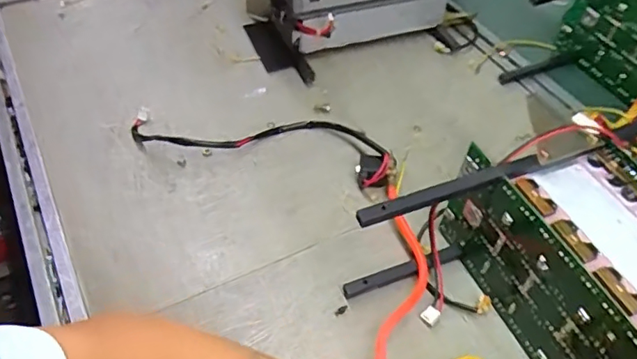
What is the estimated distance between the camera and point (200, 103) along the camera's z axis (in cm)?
67.9

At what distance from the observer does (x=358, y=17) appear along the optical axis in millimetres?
746

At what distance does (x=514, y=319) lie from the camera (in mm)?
482

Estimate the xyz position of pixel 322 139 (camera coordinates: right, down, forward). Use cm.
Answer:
(0.5, -4.9, 64.3)

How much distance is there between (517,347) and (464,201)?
141 mm

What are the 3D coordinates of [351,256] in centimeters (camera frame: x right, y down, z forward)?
(3.3, 7.8, 53.2)

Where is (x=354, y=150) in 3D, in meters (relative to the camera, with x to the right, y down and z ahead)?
(0.041, -0.033, 0.622)

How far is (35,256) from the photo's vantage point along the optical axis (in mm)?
520

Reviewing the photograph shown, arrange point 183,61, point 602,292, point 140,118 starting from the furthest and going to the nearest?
point 183,61
point 140,118
point 602,292

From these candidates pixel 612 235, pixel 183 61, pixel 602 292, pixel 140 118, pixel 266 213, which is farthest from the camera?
pixel 183 61

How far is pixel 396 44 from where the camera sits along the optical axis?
2.603 ft

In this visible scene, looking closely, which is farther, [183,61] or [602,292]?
[183,61]

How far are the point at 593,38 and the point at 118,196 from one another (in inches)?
25.23

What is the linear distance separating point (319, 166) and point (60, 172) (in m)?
0.304

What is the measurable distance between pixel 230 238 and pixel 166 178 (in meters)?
0.111

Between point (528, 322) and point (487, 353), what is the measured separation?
0.149 ft

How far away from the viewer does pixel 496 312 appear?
49.9cm

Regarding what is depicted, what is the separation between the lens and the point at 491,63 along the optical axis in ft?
2.487

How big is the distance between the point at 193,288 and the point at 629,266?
1.203ft

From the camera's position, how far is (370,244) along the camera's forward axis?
1.776 ft

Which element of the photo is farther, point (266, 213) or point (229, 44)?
point (229, 44)

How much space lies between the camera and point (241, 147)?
24.29 inches

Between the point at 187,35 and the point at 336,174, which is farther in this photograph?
the point at 187,35
